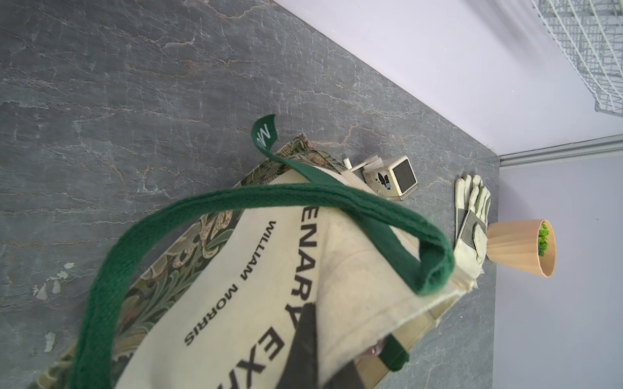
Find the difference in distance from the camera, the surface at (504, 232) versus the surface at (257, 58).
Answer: 26.5 centimetres
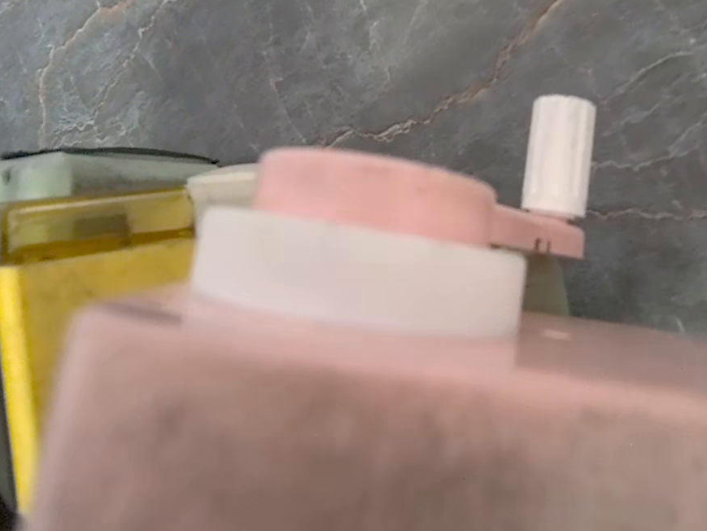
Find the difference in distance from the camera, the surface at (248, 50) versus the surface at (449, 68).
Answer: 4.6 centimetres
